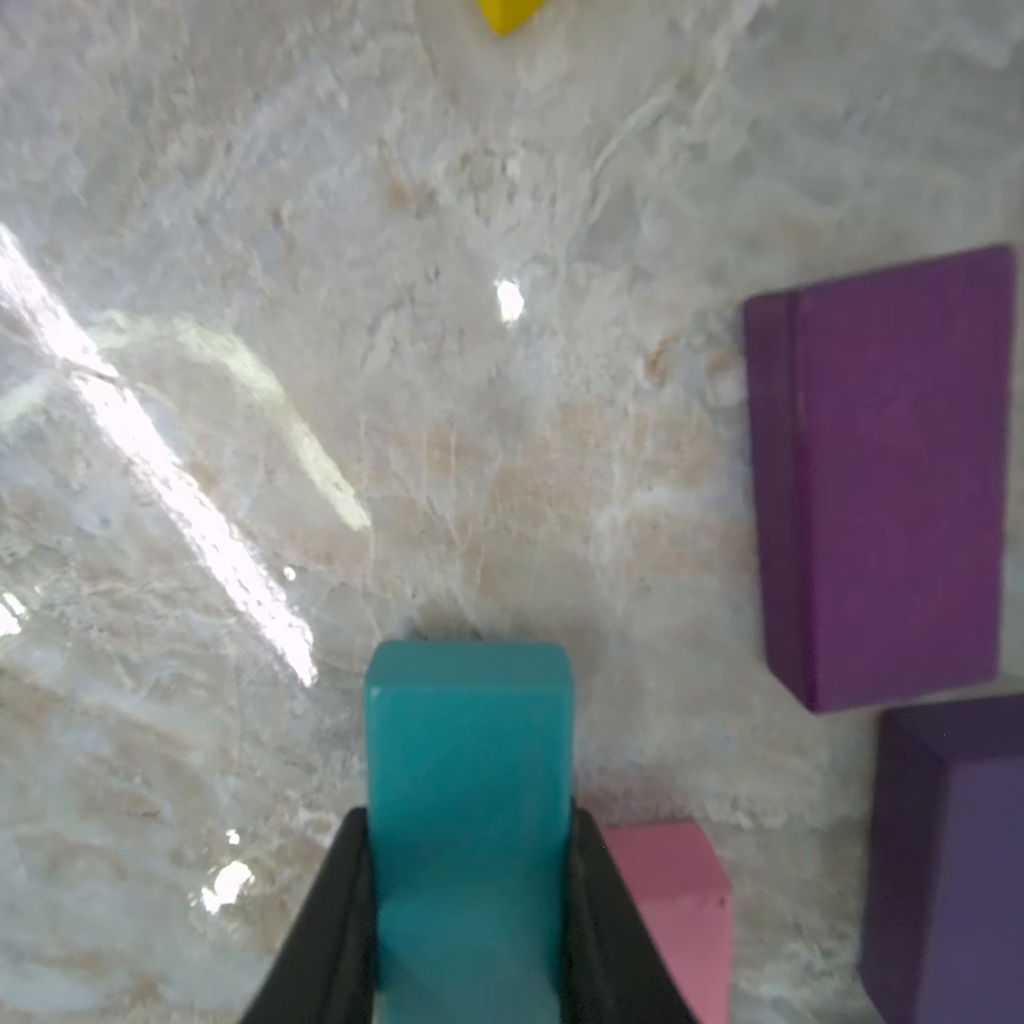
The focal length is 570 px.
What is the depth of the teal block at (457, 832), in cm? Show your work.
Physical size ~ 2.8 cm
Edge pixels: (370, 832), (567, 832)
Size in pixels = 567 - 370 = 197 px
Distance = focal length * physical size / size in pixels = 570 * 2.8 / 197 = 8.1 cm
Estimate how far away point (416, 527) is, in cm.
9.5
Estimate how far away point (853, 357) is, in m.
0.076
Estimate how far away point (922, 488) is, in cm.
8.0
